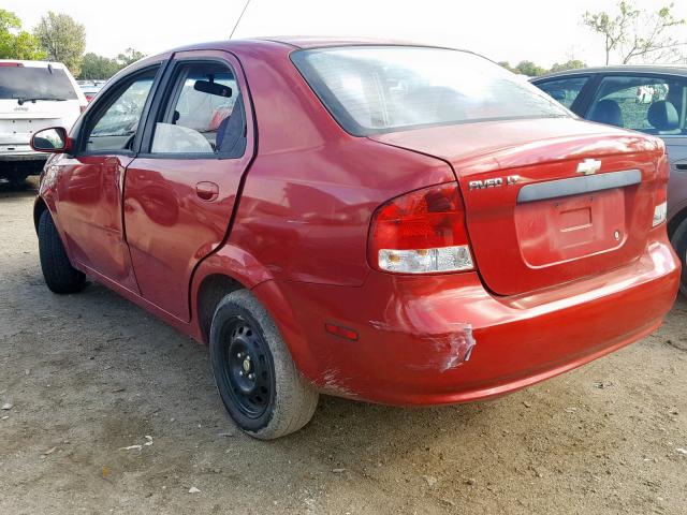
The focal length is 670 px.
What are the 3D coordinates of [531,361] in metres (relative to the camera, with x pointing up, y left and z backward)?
(-0.35, -0.64, -2.27)

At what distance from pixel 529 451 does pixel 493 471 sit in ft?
0.77

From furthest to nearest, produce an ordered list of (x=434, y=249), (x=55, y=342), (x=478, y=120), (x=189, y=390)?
1. (x=55, y=342)
2. (x=189, y=390)
3. (x=478, y=120)
4. (x=434, y=249)

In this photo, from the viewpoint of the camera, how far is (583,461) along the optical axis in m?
2.67

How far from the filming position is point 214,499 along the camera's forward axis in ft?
8.11

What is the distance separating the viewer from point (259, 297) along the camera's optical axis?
255 centimetres

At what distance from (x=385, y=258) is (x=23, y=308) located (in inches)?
135

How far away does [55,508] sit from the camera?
2.43 metres

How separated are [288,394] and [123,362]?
148 cm

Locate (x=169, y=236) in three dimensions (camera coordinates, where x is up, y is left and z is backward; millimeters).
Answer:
(97, 810, -3088)

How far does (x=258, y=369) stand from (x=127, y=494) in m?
0.67

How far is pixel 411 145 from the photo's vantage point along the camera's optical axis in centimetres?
226

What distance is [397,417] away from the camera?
304 centimetres

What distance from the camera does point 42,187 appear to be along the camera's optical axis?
4680mm

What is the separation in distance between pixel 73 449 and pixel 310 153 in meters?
1.62

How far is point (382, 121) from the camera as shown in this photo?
248 centimetres

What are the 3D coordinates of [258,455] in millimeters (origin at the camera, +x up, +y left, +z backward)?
(-822, 354, -2762)

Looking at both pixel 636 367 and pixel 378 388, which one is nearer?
pixel 378 388

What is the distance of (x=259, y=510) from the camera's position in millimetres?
2408

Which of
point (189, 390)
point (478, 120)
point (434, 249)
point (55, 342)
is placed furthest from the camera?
point (55, 342)

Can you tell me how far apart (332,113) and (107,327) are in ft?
8.18

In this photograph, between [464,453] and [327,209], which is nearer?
[327,209]

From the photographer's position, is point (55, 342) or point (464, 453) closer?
point (464, 453)
